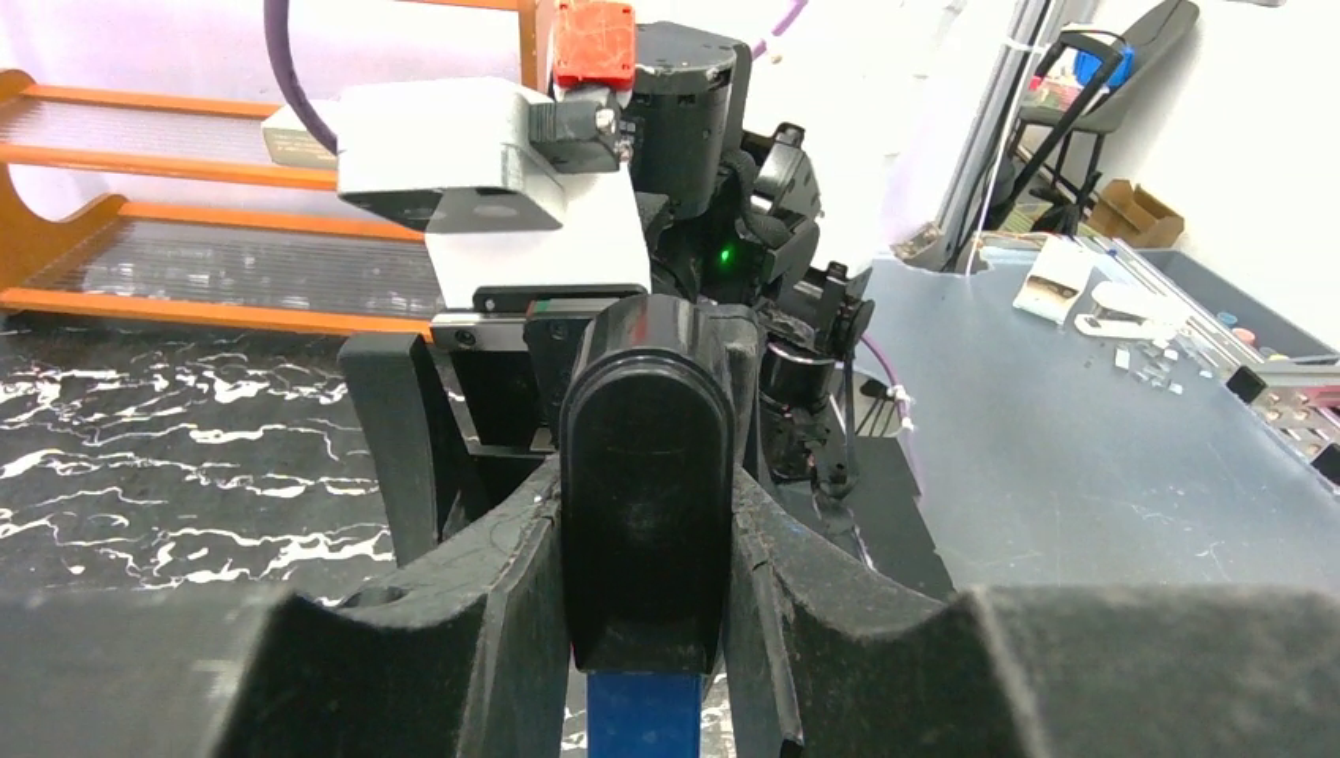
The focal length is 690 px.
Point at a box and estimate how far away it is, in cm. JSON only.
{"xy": [1132, 217], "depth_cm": 251.8}
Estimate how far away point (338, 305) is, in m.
0.64
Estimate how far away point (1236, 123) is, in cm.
222.0
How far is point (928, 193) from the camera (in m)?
0.78
